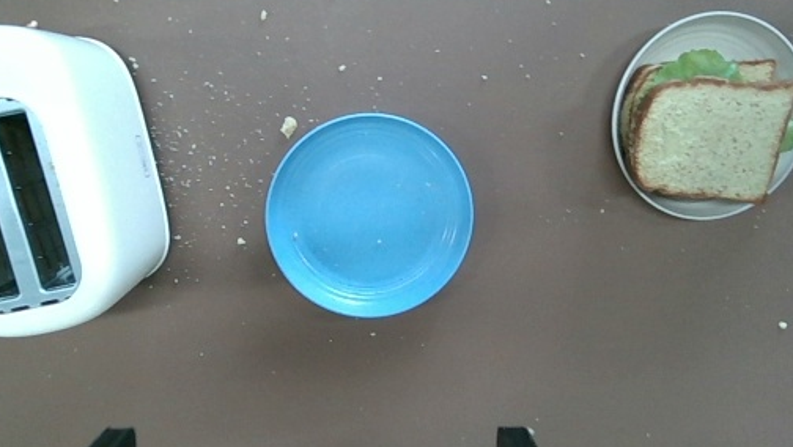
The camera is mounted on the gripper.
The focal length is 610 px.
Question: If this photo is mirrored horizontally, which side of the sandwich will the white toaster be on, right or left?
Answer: Right.

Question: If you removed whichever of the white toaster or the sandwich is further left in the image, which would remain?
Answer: The sandwich.

